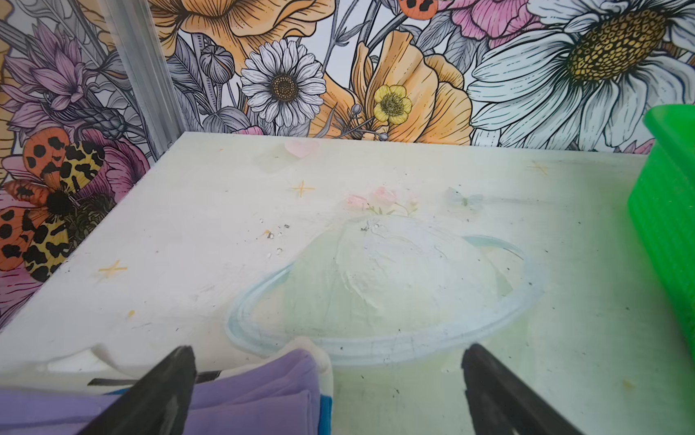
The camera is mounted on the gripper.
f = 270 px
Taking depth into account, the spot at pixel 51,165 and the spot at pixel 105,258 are 124 millimetres apart.
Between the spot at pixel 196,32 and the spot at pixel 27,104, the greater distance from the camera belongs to the spot at pixel 196,32.
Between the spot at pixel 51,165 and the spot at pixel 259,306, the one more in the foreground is the spot at pixel 259,306.
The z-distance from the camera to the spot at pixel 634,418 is 190 millimetres.
